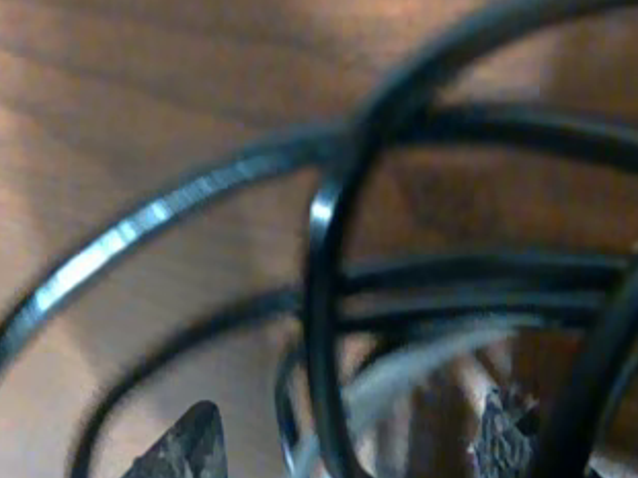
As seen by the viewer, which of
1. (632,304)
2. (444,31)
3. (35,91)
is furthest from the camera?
(35,91)

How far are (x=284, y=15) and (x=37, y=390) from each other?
148mm

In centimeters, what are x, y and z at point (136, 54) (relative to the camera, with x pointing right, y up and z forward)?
(-3.9, 3.9, 14.1)

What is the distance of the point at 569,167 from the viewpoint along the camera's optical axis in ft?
0.29

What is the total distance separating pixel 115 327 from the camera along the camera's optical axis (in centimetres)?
16.9

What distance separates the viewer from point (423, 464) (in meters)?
0.12

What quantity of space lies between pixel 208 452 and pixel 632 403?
58 mm

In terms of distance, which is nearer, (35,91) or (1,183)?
(35,91)

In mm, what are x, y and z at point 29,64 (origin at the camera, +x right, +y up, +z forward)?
(-73, 44, 170)

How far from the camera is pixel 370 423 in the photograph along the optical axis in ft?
0.39

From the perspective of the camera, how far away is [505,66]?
0.297ft

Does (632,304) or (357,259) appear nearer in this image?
(632,304)

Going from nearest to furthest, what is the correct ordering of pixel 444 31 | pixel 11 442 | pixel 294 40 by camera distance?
pixel 444 31
pixel 294 40
pixel 11 442

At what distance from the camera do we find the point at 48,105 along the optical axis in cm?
16.8

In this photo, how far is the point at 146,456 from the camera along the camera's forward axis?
3.21 inches

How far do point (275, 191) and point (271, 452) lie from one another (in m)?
0.06

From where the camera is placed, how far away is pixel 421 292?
0.10 m

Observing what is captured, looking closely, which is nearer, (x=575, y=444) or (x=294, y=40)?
(x=575, y=444)

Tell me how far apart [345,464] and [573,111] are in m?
0.06

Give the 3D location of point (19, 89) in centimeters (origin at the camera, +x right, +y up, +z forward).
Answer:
(-7.8, 3.9, 17.5)

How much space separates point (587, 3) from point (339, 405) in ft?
0.21

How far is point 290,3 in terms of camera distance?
11.2 centimetres

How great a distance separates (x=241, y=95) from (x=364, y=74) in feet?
0.09
